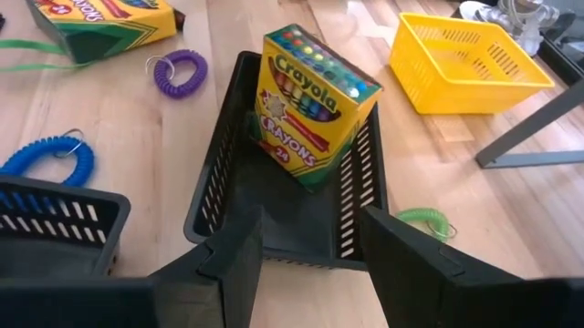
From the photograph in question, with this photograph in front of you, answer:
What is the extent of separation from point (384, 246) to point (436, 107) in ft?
0.910

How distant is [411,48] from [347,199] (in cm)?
19.9

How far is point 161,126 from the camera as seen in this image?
0.240 m

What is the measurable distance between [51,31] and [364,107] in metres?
0.271

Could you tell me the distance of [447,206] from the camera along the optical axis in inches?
10.37

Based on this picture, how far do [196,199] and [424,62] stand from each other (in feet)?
0.865

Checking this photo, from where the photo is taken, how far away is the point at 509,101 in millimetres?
333

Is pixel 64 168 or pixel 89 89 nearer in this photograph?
pixel 64 168

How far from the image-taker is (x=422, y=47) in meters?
0.296

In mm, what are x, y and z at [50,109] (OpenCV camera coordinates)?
(-183, -43, 225)

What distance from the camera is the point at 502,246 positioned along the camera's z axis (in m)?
0.253

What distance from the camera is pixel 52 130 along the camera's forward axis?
0.216 m

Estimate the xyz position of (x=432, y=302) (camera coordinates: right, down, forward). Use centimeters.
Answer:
(3.2, 3.0, 6.4)

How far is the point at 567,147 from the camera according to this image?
1.180 feet

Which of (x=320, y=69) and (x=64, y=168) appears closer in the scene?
(x=320, y=69)

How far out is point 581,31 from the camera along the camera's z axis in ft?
1.733

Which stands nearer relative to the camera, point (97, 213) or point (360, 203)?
point (97, 213)
